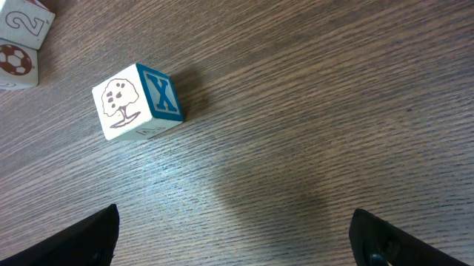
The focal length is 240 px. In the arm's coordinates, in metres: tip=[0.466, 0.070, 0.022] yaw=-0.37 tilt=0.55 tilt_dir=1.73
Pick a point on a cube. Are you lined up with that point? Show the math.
Cube: at (135, 99)
Where the gripper would land: (253, 200)
Error right in the picture ≈ -0.051 m
Error up in the picture ≈ 0.051 m
Picture right, in the arm's axes = (cos(yaw), sin(yaw)) = (cos(-0.37), sin(-0.37)) = (0.932, -0.362)
Picture up, in the arm's axes = (-sin(yaw), cos(yaw)) = (0.362, 0.932)
Move = error right × picture right + error up × picture up = -0.051 × (0.932, -0.362) + 0.051 × (0.362, 0.932) = (-0.029, 0.066) m
New position = tip + move = (0.466, 0.070) + (-0.029, 0.066) = (0.437, 0.136) m
Length of the move = √((-0.029)² + 0.066²) = 0.072 m
Lined up (within 0.02 m)? 0.072 ≥ 0.02, so no
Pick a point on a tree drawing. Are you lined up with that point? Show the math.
Tree drawing: at (119, 95)
Where the gripper would land: (253, 200)
Error right in the picture ≈ -0.061 m
Error up in the picture ≈ 0.053 m
Picture right, in the arm's axes = (cos(yaw), sin(yaw)) = (cos(-0.37), sin(-0.37)) = (0.932, -0.362)
Picture up, in the arm's axes = (-sin(yaw), cos(yaw)) = (0.362, 0.932)
Move = error right × picture right + error up × picture up = -0.061 × (0.932, -0.362) + 0.053 × (0.362, 0.932) = (-0.038, 0.071) m
New position = tip + move = (0.466, 0.070) + (-0.038, 0.071) = (0.428, 0.141) m
Length of the move = √((-0.038)² + 0.071²) = 0.081 m
Lined up (within 0.02 m)? 0.081 ≥ 0.02, so no
